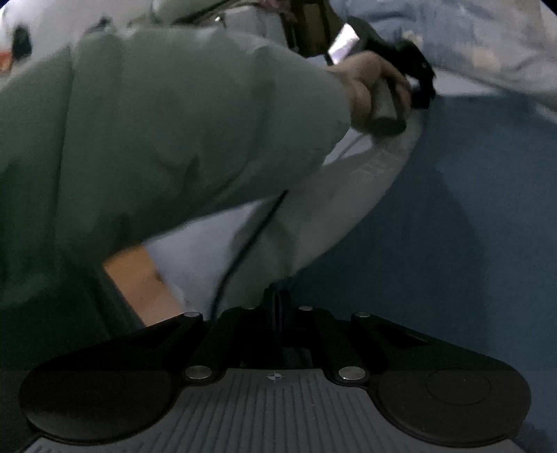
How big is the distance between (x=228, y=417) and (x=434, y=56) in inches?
32.52

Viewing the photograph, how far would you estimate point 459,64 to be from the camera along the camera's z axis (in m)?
0.453

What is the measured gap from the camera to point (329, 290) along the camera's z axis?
0.179 metres

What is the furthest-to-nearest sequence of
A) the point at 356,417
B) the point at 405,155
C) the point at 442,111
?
1. the point at 442,111
2. the point at 405,155
3. the point at 356,417

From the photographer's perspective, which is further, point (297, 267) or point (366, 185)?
point (366, 185)

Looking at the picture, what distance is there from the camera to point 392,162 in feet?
0.826

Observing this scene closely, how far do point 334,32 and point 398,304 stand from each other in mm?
1460

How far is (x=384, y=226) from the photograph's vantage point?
202 millimetres

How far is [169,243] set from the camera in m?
0.270

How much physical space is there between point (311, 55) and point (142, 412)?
144.5 centimetres

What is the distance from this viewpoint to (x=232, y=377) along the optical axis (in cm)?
5.5

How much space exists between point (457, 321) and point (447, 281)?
3.2 centimetres

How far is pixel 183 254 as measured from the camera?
9.87 inches

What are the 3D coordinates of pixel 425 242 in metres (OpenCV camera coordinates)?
(0.113, 0.006, 0.181)

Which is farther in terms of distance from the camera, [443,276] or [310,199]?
[310,199]

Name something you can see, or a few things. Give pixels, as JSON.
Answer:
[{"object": "grey-green sleeve", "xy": [157, 139]}, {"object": "dark cable", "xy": [251, 240]}]

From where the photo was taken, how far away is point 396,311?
153mm

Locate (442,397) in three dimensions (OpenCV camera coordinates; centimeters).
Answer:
(3.6, 3.6, 4.1)
